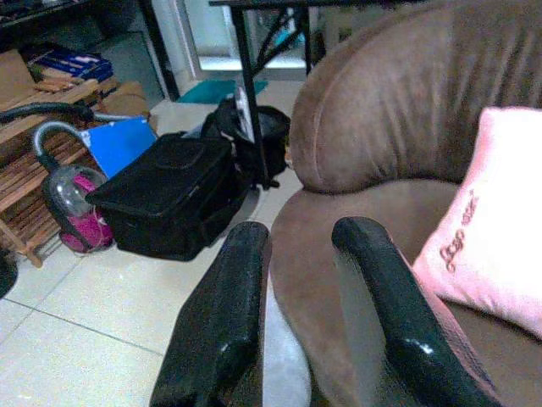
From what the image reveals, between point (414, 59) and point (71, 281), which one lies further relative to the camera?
point (71, 281)

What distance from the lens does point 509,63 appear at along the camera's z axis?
62.0cm

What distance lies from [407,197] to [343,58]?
1.037 ft

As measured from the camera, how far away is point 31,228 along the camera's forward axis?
1267 mm

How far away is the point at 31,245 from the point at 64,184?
27.7cm

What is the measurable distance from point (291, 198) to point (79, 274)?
87.8 centimetres

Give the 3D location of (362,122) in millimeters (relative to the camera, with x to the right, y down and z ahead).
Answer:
(182, -166, 697)

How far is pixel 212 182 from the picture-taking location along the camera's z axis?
119.7cm

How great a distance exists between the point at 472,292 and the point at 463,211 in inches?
4.75

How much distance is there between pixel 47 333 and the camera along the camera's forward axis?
1.046 meters

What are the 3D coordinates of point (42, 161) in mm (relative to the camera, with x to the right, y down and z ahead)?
(-769, -143, 1144)

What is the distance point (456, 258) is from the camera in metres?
0.484

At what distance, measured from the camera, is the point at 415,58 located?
673mm

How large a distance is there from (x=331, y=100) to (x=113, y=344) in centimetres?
89.5

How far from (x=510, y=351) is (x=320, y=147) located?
0.457 m

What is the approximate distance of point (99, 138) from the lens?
4.209ft

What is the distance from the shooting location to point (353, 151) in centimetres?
71.8

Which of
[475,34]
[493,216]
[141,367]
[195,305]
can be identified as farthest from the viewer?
[141,367]

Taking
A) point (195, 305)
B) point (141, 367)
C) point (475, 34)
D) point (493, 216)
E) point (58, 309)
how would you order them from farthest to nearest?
point (58, 309) → point (141, 367) → point (475, 34) → point (493, 216) → point (195, 305)

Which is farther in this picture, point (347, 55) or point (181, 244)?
point (181, 244)

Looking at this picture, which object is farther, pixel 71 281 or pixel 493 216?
pixel 71 281

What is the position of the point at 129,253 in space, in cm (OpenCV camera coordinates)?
(-52.9, 18.0, 126.4)

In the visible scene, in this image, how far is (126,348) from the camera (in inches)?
38.30
